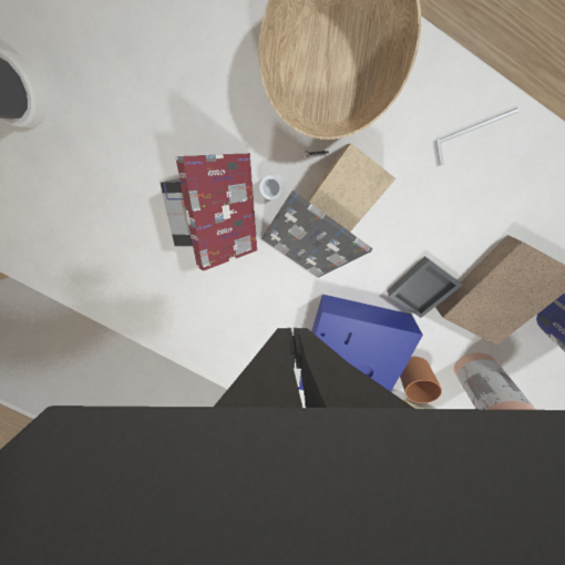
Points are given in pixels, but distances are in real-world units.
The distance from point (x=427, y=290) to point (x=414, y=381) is 15 centimeters.
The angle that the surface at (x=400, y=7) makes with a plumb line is 12°.
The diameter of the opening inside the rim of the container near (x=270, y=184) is 2 centimeters.
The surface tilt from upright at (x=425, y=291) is 90°.
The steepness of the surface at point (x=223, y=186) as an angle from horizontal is 55°.
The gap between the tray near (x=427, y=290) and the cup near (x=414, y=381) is 10 centimeters.
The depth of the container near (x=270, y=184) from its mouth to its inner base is 2 centimeters.
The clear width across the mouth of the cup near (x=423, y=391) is 5 centimeters.
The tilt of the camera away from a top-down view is 30°.
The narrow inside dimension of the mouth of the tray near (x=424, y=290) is 5 centimeters.
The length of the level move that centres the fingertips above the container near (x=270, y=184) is 7 centimeters.
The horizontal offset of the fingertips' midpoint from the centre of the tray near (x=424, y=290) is 21 centimeters.
